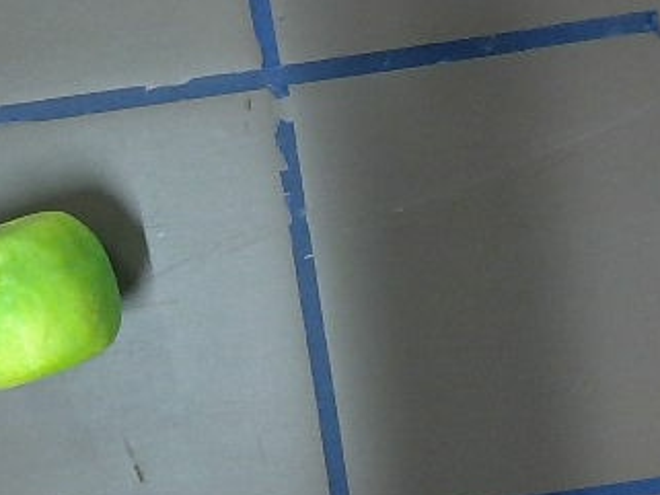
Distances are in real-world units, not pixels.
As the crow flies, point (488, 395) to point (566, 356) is forty-four millimetres.
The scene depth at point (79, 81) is four hundred fifty-two millimetres.
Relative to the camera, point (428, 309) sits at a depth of four hundred eighty-four millimetres.
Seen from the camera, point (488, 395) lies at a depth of four hundred ninety-five millimetres.
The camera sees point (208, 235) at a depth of four hundred seventy-two millimetres.
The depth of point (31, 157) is four hundred sixty millimetres.
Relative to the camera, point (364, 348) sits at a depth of four hundred eighty-eight millimetres.
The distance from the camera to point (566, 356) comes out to four hundred ninety-one millimetres.
